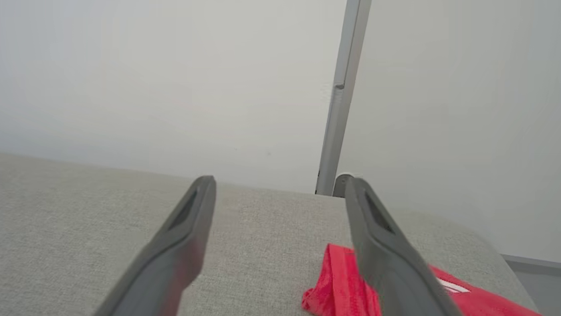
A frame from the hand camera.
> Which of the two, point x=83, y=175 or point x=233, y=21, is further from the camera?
Point x=233, y=21.
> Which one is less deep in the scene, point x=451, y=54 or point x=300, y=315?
Point x=300, y=315.
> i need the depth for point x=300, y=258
0.342 meters.
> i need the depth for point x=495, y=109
0.574 meters.
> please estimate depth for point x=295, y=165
0.632 meters.
